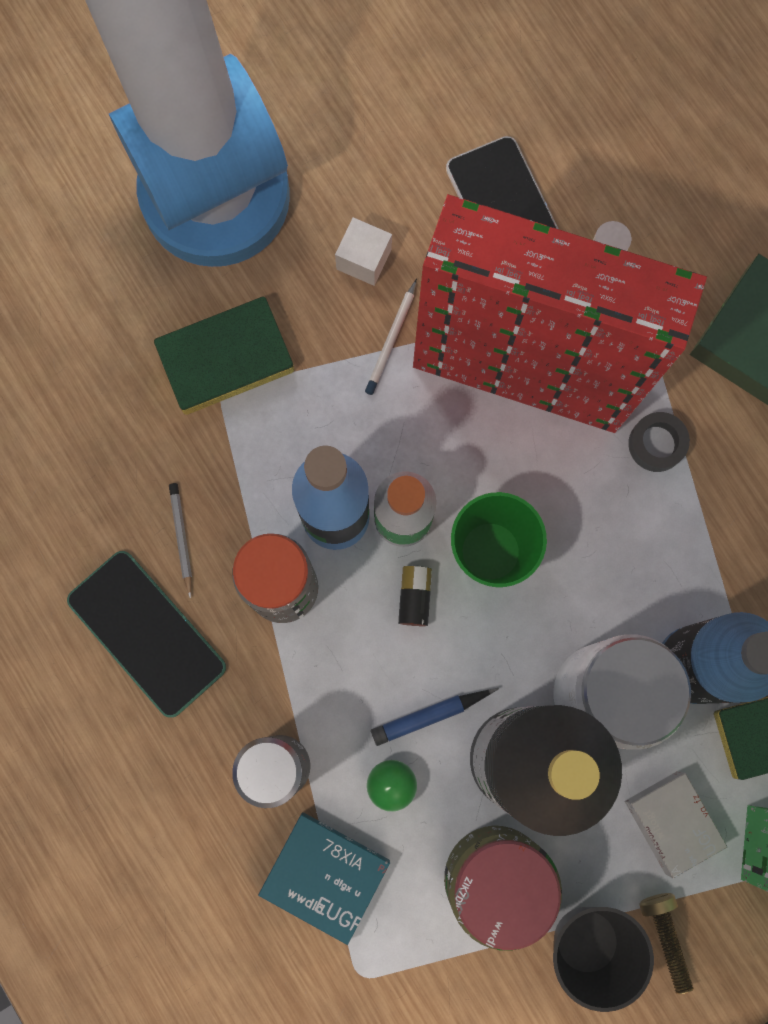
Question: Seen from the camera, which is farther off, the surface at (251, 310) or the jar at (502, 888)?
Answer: surface at (251, 310)

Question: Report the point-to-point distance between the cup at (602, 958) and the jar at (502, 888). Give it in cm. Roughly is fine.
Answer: 16

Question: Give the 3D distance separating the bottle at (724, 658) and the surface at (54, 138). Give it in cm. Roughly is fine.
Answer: 76

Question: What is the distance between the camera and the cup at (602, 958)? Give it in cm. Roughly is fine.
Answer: 108

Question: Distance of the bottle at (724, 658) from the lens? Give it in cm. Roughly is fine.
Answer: 95

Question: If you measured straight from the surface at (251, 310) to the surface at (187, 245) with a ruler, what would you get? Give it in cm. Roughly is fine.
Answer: 8

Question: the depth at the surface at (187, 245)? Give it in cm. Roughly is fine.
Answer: 114

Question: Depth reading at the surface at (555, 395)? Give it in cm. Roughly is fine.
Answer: 110

